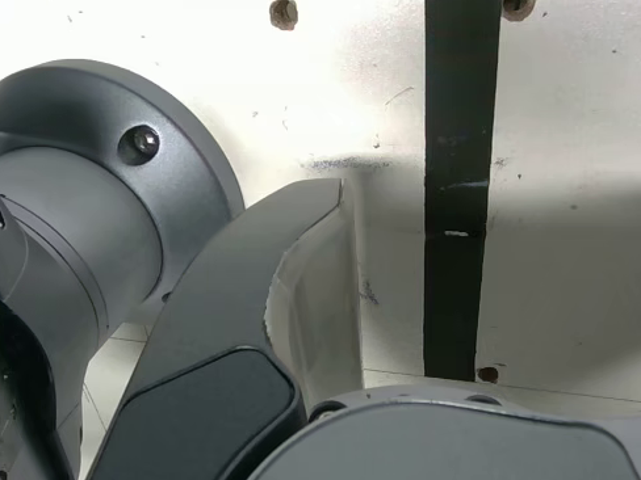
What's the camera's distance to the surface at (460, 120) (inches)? about 5.9in
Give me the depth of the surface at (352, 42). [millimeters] about 146mm
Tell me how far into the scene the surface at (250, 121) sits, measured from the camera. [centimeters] about 16.7cm
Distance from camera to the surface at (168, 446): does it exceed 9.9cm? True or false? false
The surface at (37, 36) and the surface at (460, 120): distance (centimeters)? about 14.0cm
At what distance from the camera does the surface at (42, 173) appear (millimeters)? about 152mm
